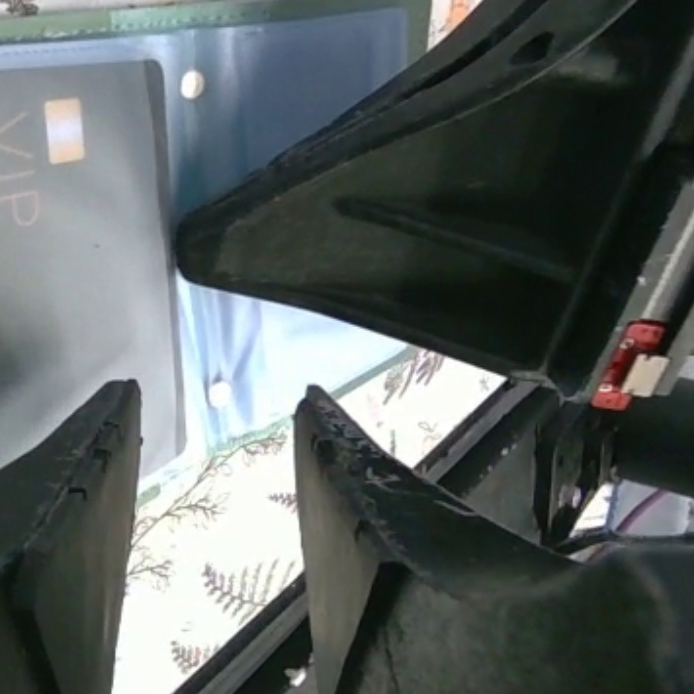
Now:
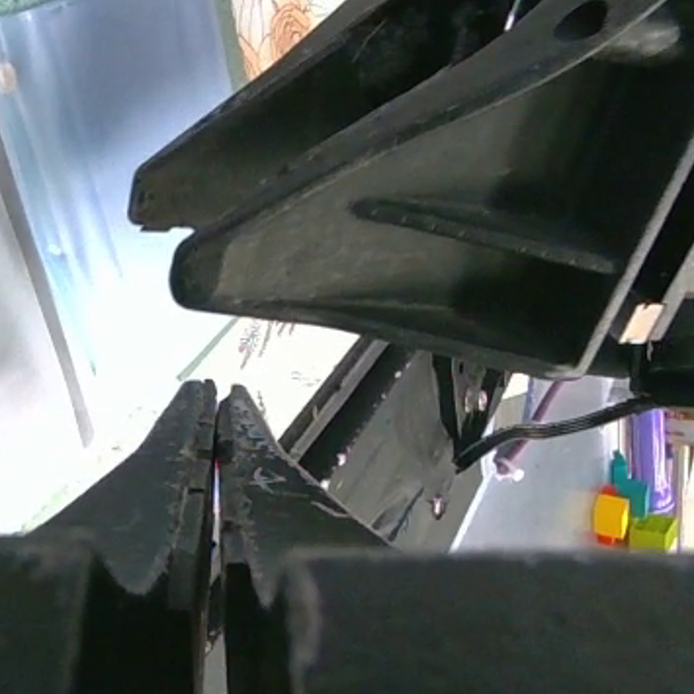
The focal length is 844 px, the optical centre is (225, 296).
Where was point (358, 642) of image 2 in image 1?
on the gripper
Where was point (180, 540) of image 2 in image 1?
on the gripper
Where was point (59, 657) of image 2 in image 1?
on the gripper
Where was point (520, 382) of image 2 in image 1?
[605, 495]
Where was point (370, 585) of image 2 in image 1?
on the gripper
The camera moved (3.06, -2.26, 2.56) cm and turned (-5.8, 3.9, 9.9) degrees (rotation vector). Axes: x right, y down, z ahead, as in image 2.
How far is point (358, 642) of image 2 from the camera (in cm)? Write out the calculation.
Match in image 1: it moves with the camera, so can't triangulate
Estimated depth: about 3.1 cm
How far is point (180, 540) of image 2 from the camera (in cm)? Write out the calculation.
Match in image 1: it moves with the camera, so can't triangulate
Estimated depth: about 8.0 cm
